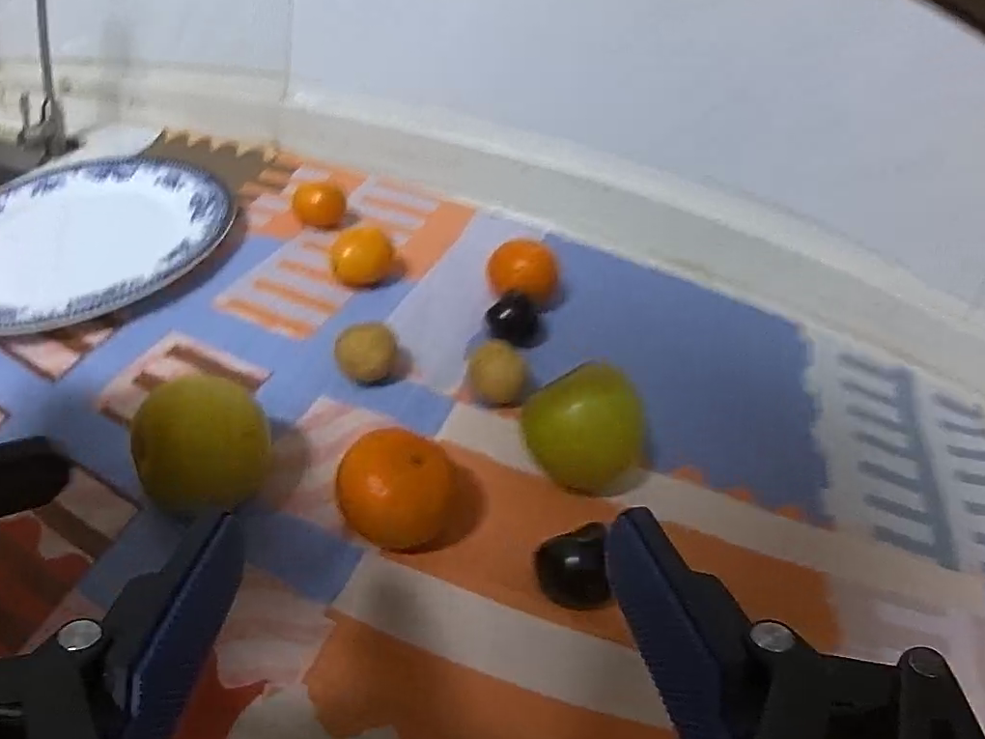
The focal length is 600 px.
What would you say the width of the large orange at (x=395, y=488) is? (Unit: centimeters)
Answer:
3.7
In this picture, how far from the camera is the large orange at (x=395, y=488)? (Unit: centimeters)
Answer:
18.0
